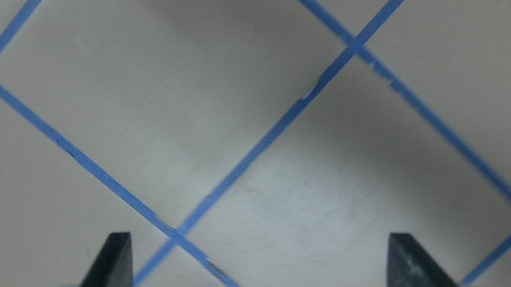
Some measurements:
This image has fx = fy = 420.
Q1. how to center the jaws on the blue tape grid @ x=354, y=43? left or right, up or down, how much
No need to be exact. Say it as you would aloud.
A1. one hundred eight millimetres to the right, then seventy-seven millimetres up

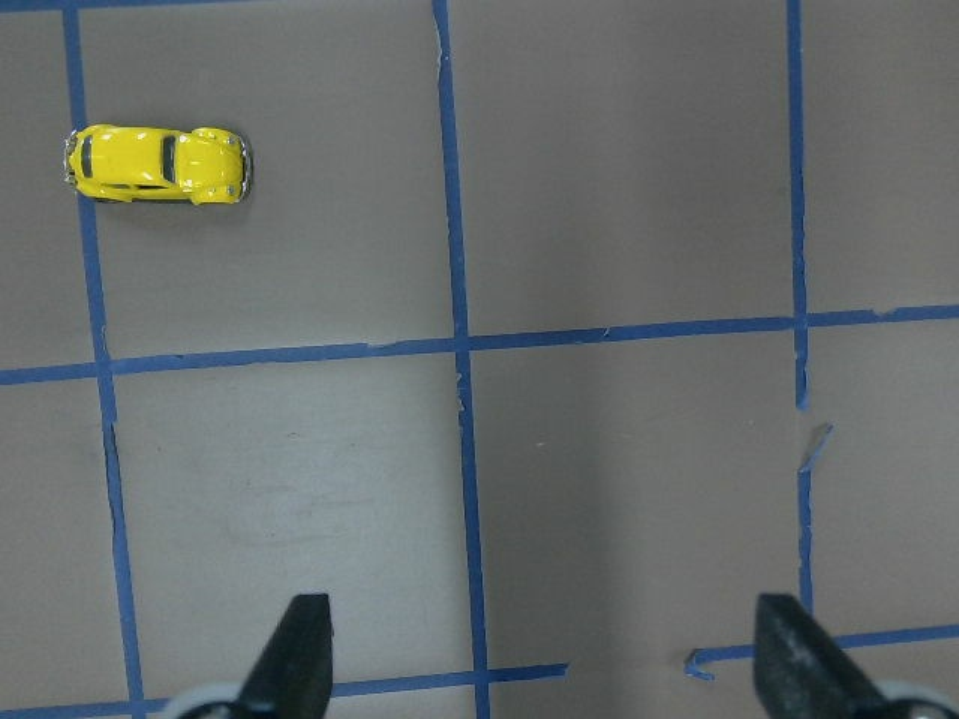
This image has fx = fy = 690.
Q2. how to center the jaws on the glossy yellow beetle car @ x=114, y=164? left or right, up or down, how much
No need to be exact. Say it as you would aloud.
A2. two hundred forty-three millimetres to the left, then one hundred forty-nine millimetres up

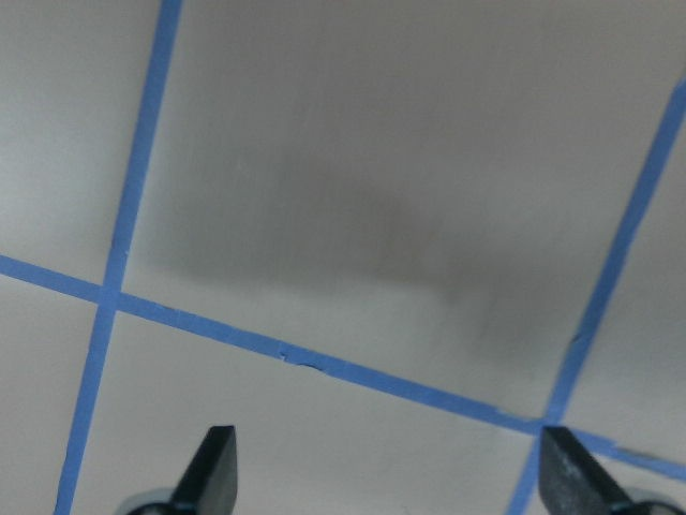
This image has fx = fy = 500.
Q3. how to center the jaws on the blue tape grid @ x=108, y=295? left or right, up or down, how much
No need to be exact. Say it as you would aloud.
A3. one hundred thirty-seven millimetres to the left, then twenty-seven millimetres up

